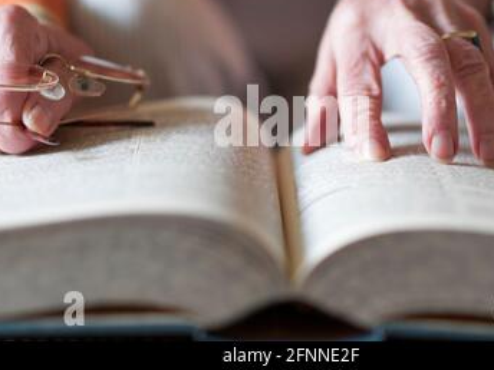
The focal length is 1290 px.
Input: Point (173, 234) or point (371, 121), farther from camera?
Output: point (371, 121)
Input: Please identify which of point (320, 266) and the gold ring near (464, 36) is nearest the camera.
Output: point (320, 266)
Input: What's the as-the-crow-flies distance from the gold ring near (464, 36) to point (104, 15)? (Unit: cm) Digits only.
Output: 22.5
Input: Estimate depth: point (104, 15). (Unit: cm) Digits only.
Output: 78.4
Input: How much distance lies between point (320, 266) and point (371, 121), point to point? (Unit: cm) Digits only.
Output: 11.4
